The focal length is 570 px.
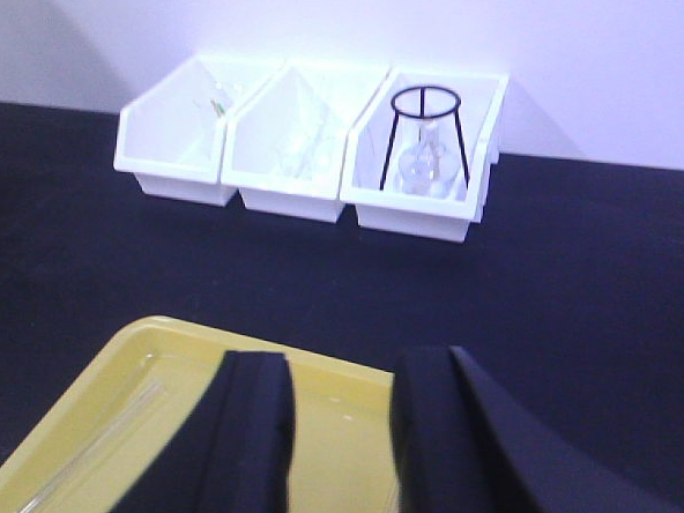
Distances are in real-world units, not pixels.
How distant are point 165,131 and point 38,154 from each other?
0.829 ft

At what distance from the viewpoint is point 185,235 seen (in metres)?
0.716

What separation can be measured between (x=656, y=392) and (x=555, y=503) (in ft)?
1.633

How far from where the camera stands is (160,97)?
0.788 metres

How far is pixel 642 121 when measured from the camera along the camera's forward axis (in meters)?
0.710

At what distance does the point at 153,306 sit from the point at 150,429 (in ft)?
0.511

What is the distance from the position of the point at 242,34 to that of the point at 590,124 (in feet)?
1.617

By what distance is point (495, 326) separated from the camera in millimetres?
561

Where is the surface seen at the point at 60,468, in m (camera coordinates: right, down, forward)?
(-0.231, 0.174, 0.479)

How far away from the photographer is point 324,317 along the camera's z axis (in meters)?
0.589

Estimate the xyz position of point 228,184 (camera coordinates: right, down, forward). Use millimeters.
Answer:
(-139, -88, 695)

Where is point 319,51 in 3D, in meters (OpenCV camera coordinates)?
(-0.032, -0.288, 0.793)

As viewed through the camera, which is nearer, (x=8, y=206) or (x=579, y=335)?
(x=579, y=335)

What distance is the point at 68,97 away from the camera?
101.1 cm

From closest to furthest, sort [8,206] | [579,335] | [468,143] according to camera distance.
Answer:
[579,335] < [468,143] < [8,206]

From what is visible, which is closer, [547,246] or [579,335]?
[579,335]

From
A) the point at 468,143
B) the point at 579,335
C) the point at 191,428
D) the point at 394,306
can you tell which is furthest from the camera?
the point at 468,143

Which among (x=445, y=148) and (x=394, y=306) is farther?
(x=445, y=148)

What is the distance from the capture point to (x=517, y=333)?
1.814 ft

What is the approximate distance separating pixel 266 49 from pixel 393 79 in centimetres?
20.1

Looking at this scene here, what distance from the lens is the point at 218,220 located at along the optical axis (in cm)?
73.3

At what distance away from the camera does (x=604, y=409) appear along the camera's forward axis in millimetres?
486

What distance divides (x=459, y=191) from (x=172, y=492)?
0.657m
